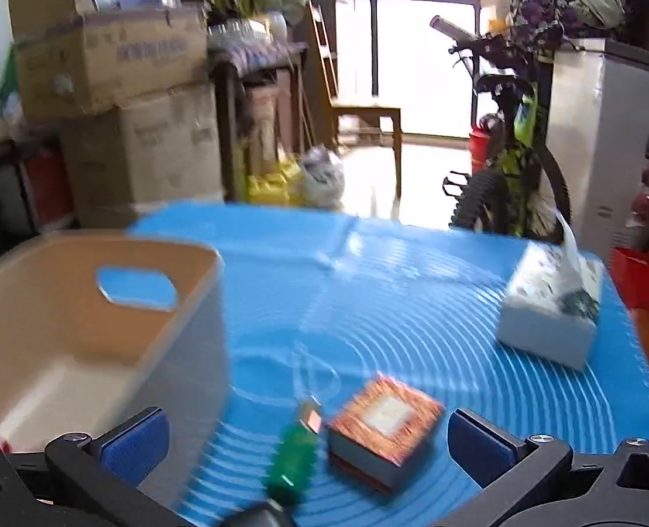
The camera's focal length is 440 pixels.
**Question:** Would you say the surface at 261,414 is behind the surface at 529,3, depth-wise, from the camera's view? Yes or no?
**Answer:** no

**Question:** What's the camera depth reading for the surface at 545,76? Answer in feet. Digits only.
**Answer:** 5.3

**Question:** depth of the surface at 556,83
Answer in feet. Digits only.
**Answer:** 5.1

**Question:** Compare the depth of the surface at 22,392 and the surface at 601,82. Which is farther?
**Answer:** surface at 601,82

